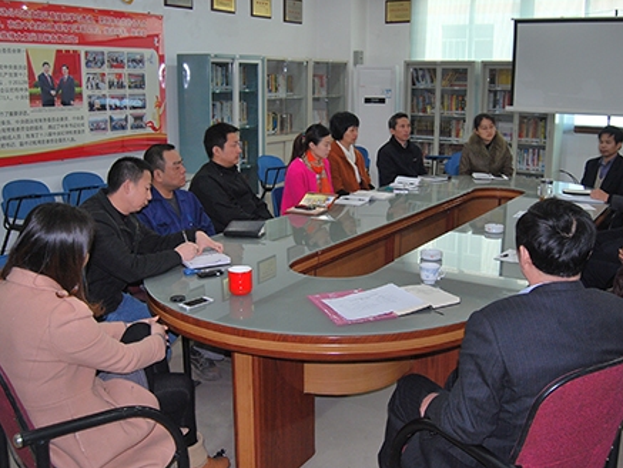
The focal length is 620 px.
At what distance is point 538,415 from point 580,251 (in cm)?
49

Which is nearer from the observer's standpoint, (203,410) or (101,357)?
(101,357)

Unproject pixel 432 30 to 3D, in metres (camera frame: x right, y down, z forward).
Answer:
(1.65, -2.77, 8.34)

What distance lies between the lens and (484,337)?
4.98 feet

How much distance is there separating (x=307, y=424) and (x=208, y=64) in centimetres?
453

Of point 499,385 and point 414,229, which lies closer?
point 499,385

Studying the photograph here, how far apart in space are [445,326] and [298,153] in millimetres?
2672

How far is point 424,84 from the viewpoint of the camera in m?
8.38

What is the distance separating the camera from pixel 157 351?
78.7 inches

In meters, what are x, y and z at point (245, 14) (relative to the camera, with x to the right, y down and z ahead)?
(-0.78, -2.61, 7.37)

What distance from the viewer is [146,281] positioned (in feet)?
8.56

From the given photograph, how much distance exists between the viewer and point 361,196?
4479mm

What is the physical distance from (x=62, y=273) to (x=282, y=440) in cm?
115

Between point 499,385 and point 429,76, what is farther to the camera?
point 429,76

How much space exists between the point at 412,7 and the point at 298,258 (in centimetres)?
652

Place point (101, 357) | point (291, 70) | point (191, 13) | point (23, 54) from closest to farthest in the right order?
1. point (101, 357)
2. point (23, 54)
3. point (191, 13)
4. point (291, 70)

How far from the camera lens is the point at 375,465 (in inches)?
105

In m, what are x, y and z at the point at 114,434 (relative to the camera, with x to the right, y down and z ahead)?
(-0.57, 0.58, 1.84)

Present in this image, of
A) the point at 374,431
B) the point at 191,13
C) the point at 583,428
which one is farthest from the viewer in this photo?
the point at 191,13

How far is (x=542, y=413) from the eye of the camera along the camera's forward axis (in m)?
1.41

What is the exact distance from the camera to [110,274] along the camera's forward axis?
2.77m

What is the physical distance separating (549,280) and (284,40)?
22.9ft

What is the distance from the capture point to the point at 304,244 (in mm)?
3135
